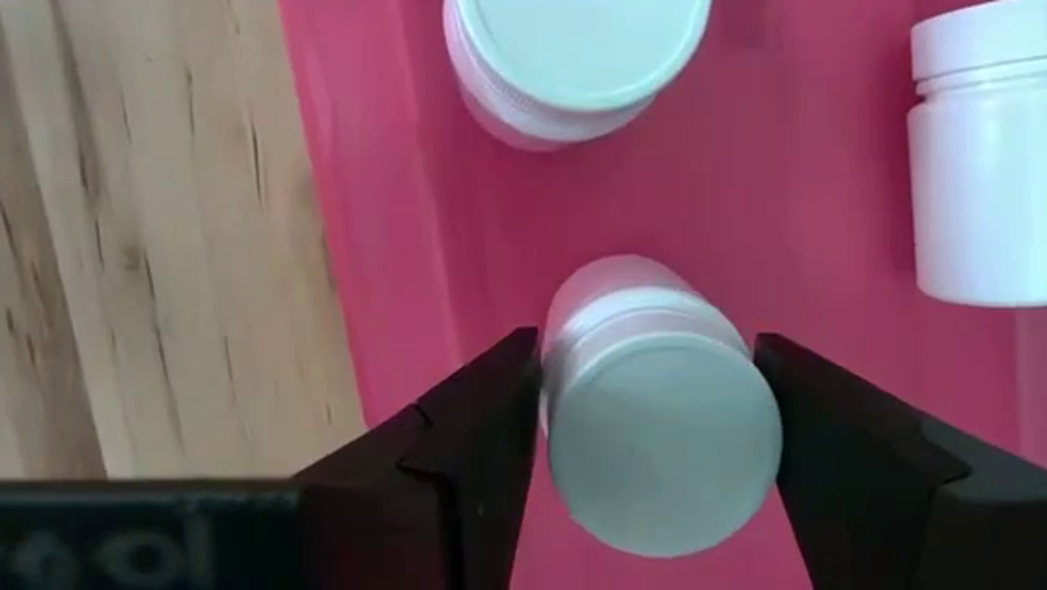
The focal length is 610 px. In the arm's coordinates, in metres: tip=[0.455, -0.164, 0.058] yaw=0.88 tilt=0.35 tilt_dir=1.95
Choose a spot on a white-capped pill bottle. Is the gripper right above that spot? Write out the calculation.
White-capped pill bottle: pixel (657, 407)
Spot straight below the gripper: (657, 364)
Gap right in the picture ≈ -0.004 m
Gap up in the picture ≈ -0.002 m
Picture right, in the arm's axes = (cos(yaw), sin(yaw)) = (cos(0.88), sin(0.88)) = (0.637, 0.771)
Picture up, in the arm's axes = (-sin(yaw), cos(yaw)) = (-0.771, 0.637)
Move = gap right × picture right + gap up × picture up = -0.004 × (0.637, 0.771) + (-0.002) × (-0.771, 0.637) = (-0.001, -0.004) m
Target = tip + move = (0.455, -0.164) + (-0.001, -0.004) = (0.454, -0.168) m
Distance to move = √((-0.001)² + (-0.004)²) = 0.004 m
Lined up (within 0.02 m)? 0.004 < 0.02, so yes
